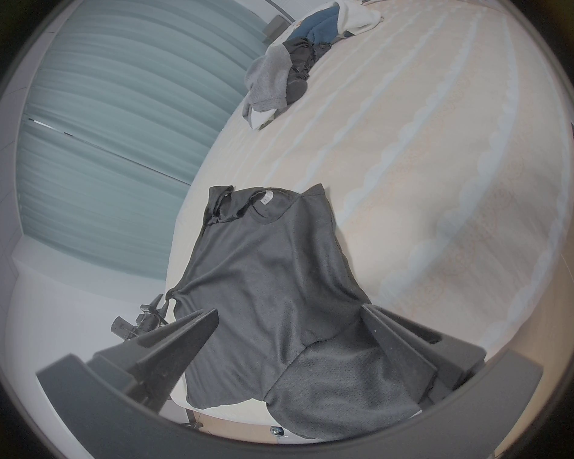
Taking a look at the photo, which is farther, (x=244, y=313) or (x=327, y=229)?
(x=244, y=313)

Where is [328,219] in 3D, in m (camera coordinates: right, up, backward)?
(0.037, 0.009, -0.141)

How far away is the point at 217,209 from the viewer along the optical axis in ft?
1.09

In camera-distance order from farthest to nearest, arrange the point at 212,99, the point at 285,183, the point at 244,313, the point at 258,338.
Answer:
1. the point at 212,99
2. the point at 285,183
3. the point at 244,313
4. the point at 258,338

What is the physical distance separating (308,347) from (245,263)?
134 mm

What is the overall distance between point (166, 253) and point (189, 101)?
1.79 m

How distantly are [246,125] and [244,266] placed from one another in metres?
0.50

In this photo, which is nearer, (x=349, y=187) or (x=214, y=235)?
(x=349, y=187)

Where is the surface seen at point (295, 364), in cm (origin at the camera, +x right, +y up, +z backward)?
(0.8, -11.5, -10.8)

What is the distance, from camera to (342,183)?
0.487ft

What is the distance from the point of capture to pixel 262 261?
0.18 m

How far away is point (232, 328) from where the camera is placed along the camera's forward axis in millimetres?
194

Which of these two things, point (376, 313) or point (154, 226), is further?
point (154, 226)

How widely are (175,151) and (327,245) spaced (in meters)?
1.63

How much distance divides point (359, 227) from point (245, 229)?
17.4 cm

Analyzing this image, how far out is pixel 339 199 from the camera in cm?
14.6

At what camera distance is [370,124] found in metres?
0.14

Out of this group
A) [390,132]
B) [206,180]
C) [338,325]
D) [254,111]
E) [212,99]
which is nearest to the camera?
[338,325]

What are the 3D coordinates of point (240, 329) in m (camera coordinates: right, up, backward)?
(-0.062, -0.133, -0.182)

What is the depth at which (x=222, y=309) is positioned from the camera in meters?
0.23

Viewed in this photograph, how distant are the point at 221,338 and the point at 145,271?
251.6 cm

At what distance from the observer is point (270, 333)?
14.3cm

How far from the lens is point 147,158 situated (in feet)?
3.47
